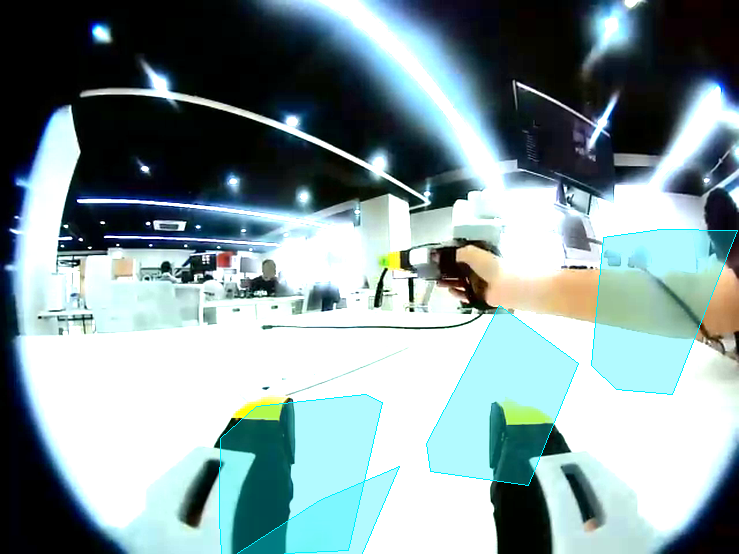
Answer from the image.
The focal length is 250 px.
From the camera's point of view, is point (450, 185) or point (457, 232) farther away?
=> point (450, 185)
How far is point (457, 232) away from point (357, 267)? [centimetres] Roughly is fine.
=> 594
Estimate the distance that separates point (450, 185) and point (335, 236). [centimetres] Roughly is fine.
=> 354
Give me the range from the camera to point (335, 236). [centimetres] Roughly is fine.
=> 665
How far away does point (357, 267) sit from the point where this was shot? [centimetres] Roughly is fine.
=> 617
